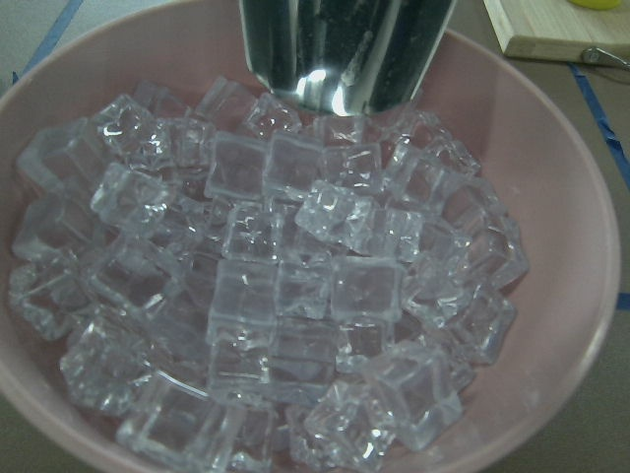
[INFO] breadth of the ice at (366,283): 24mm.
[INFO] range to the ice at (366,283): 167mm.
